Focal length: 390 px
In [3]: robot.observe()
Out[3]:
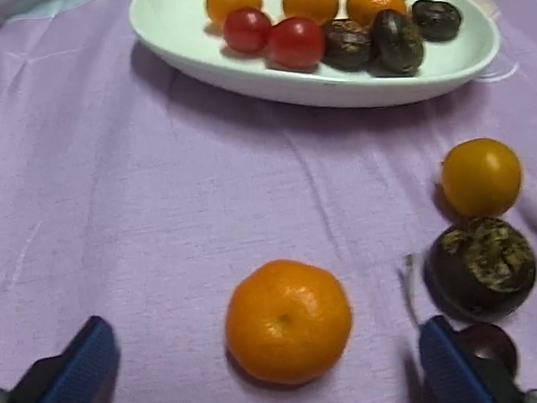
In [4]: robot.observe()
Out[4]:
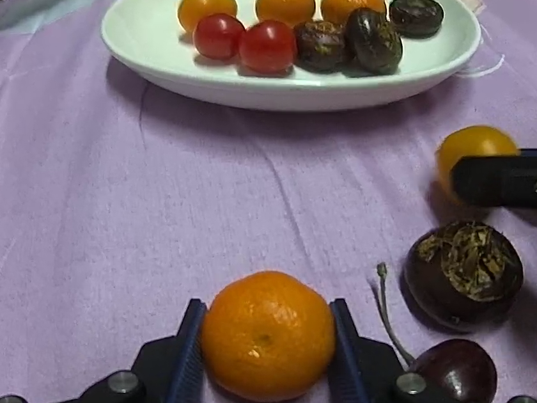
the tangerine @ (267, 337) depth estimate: 10 centimetres.
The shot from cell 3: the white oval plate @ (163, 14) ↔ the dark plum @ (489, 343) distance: 27 centimetres.
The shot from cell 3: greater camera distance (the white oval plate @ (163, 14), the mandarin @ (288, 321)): The white oval plate.
